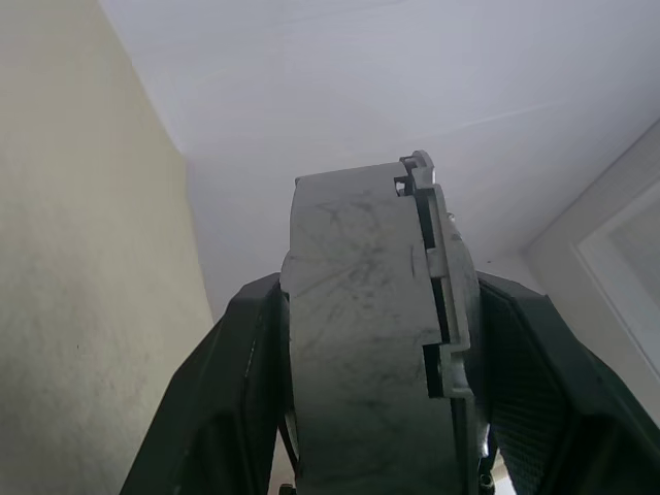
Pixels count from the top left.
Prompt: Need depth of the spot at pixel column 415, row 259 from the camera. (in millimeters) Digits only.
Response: 82

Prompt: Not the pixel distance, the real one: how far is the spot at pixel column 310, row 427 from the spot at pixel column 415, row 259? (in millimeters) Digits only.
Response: 37

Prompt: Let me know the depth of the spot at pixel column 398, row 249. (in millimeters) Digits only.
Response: 84

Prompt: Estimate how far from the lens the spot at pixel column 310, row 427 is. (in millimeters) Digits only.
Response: 72

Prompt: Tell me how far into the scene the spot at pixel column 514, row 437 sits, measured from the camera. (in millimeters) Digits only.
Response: 71

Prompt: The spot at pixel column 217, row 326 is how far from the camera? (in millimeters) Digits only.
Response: 78

